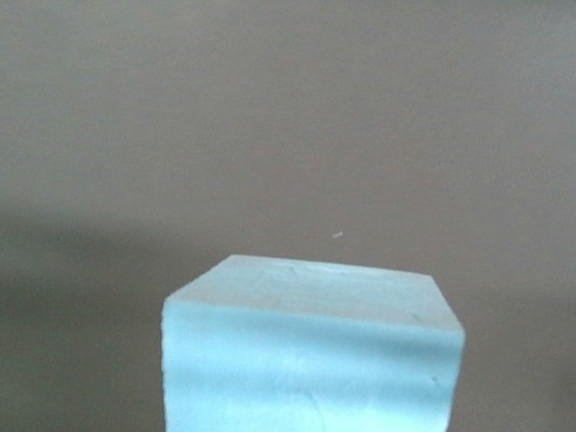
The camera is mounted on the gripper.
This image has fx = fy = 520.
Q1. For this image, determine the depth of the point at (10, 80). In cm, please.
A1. 50 cm or so.

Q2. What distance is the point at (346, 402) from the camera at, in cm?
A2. 10 cm or so.

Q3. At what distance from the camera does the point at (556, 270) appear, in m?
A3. 0.46 m.

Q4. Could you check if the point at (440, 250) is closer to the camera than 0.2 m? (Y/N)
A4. N

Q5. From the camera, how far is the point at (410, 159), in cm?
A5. Around 46 cm.

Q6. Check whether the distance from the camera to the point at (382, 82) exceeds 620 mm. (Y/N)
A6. N

